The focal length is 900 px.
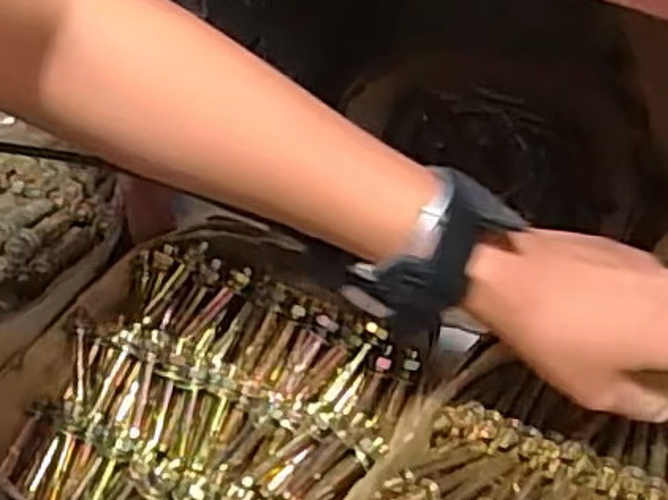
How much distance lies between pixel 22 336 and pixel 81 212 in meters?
0.10

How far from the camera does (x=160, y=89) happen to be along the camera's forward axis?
322 millimetres

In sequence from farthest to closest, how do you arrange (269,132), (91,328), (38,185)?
(38,185), (91,328), (269,132)

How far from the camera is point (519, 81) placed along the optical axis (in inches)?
26.23

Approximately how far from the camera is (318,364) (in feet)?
1.62

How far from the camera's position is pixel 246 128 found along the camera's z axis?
335 millimetres

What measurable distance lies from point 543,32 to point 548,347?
313 millimetres

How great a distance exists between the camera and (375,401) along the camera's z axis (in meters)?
0.49

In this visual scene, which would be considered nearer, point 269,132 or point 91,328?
point 269,132

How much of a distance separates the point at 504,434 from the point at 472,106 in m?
0.30

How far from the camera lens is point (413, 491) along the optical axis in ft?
1.43

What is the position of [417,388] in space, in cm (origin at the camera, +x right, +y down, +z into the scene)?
(4.4, 7.5, 49.0)

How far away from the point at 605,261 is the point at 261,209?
0.15 meters

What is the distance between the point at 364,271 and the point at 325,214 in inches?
1.47

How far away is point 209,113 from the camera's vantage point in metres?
0.33

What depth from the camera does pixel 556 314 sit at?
15.08 inches

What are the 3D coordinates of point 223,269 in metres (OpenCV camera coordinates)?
(-0.064, 0.011, 0.513)

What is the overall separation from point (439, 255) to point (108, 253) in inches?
9.87

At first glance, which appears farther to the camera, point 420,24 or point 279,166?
point 420,24

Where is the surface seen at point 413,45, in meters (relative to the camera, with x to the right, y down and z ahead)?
(0.058, -0.151, 0.663)

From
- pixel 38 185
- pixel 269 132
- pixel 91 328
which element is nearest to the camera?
pixel 269 132

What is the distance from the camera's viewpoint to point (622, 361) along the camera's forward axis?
0.39 meters
